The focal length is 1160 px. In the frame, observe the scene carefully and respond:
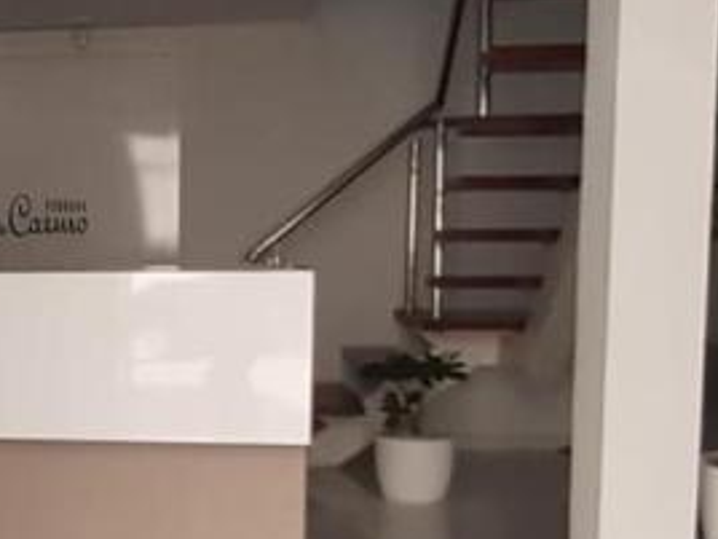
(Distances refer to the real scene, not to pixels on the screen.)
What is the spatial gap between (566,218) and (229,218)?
1800mm

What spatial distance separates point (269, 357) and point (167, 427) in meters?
0.29

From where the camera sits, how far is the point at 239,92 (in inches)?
251

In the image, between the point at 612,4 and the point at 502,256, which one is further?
the point at 502,256

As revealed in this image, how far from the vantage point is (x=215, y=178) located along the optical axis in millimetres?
6377

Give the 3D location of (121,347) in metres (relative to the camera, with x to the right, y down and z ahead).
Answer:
(-0.55, 0.18, 2.66)

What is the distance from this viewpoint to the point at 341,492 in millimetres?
4947

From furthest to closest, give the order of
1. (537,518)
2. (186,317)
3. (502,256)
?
(502,256) > (537,518) > (186,317)

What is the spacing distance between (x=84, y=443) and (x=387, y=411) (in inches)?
95.8

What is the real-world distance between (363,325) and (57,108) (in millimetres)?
2000

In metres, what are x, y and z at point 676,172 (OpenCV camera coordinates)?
(0.61, -0.19, 2.69)

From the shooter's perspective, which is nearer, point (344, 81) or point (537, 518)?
point (537, 518)

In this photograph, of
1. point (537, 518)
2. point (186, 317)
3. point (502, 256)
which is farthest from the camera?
point (502, 256)

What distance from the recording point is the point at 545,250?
18.4ft

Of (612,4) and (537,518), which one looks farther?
(537,518)

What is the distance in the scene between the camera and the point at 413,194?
6.24 metres

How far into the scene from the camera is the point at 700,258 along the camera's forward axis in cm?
270

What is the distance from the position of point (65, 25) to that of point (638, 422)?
4.21 metres

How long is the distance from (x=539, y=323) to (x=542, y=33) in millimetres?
1554

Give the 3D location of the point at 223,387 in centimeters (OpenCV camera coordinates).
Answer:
(-32, 27, 270)

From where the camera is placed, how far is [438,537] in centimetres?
417

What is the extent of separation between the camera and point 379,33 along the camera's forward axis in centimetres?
649

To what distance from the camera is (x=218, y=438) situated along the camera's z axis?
8.88ft
